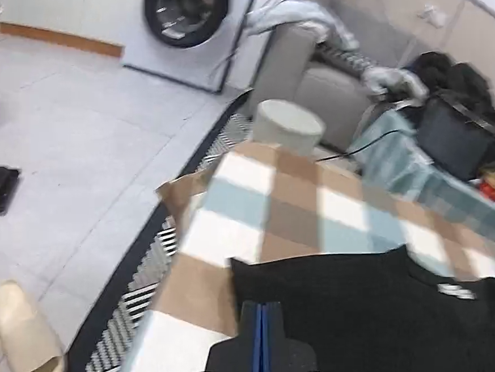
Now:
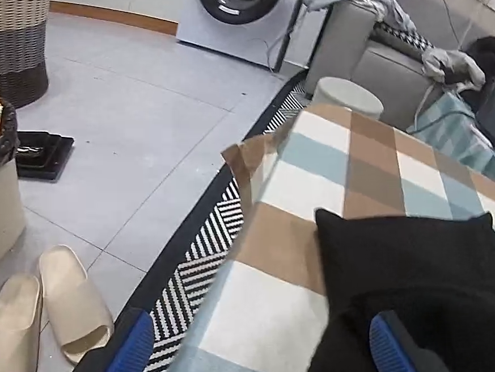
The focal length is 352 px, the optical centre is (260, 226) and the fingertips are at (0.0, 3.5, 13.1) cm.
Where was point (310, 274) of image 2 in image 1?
[222, 318]
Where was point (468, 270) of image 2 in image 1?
[382, 301]
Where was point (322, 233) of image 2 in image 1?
[236, 279]
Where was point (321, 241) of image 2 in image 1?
[234, 286]
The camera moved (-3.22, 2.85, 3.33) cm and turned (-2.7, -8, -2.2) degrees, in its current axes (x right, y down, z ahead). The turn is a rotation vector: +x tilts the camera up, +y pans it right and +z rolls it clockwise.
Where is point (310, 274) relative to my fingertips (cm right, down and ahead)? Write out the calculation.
Match in image 1: (222, 318)
Lens distortion: small
With the camera's turn undone = (222, 318) rotated by (2.7, 8, 2.2) degrees = (268, 299)
Disparity in x = 268 - 310 = -42 px
Pixels from centre = 268 - 260 = 8 px
Depth = (focal length * move right - pixels from centre * move ahead) / disparity = (352 * (-3.22) - 8 * 3.33) / (-42) = (-1133.44 - 26.64) / (-42) = -1160.08 / (-42) = 27.6 cm
Right of the camera = (x - centre x) * depth / focal length = (310 - 260) * 27.6 / 352 = 3.9 cm
Down from the camera = (y - centre y) * depth / focal length = (274 - 226) * 27.6 / 352 = 3.8 cm
From the fingertips = (right, down, depth) - fingertips = (3.9, 3.8, 27.6) - (0.0, 3.5, 13.1) = (3.9, 0.3, 14.5) cm
Between the fingers? no
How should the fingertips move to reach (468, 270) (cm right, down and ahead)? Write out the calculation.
Match in image 1: (382, 301)
Lens distortion: too large to triangulate
Depth: about 30.0 cm
Right of the camera: about 20.5 cm
Down from the camera: about 4.3 cm
From the fingertips = (right, down, depth) - fingertips = (20.5, 4.3, 30.0) - (0.0, 3.5, 13.1) = (20.5, 0.8, 16.9) cm
Between the fingers? no
